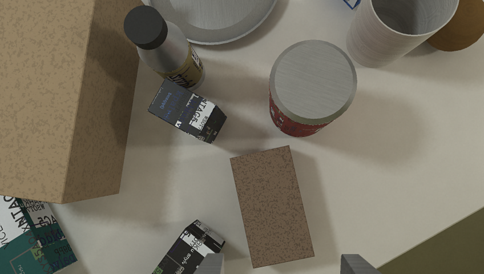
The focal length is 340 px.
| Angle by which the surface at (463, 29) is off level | 37 degrees |
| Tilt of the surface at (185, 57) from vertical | 0 degrees |
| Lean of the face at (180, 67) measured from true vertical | 0 degrees |
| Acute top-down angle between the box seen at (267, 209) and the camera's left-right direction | 78 degrees |
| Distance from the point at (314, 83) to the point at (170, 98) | 13.1 cm |
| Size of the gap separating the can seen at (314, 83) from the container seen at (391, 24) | 4.3 cm |
